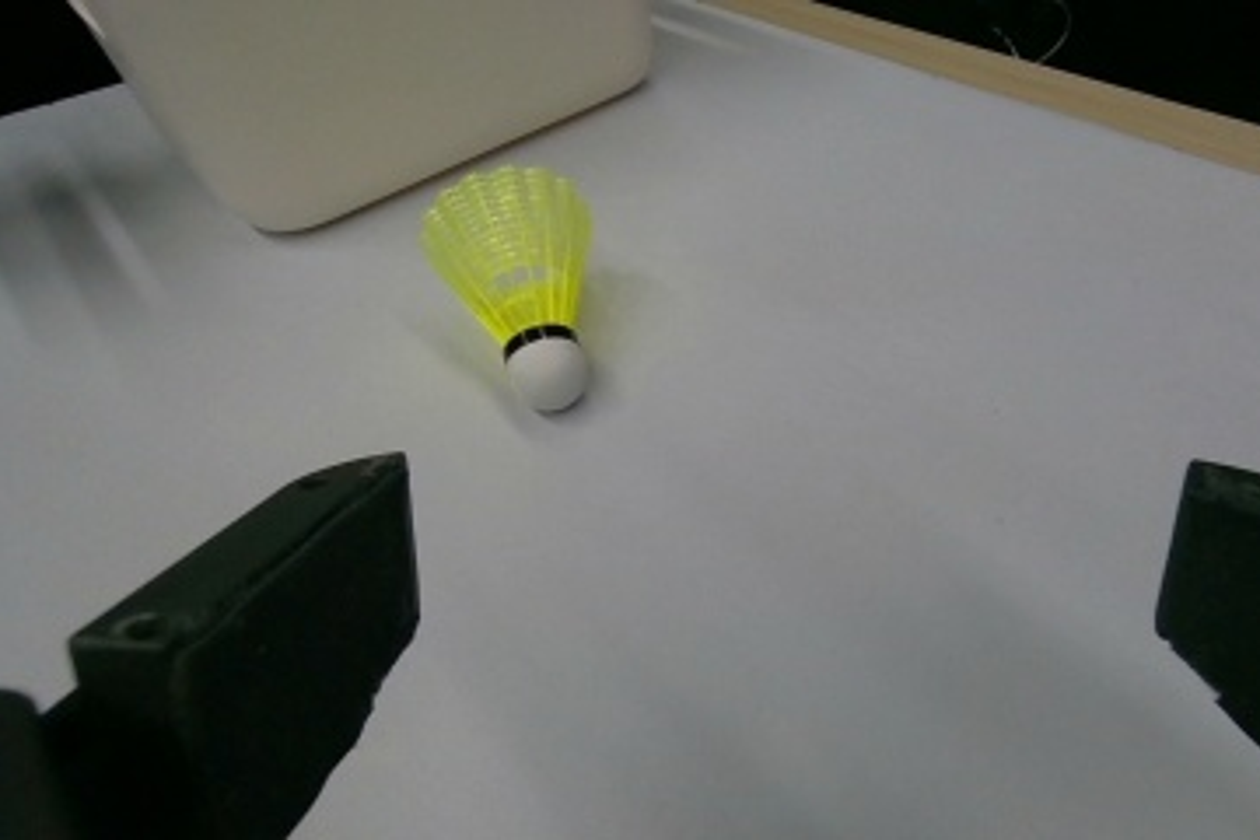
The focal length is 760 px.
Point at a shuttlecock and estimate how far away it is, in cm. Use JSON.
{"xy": [505, 222], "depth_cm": 26.4}
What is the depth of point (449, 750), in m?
0.188
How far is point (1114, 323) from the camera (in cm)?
27.4
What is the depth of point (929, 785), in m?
0.174
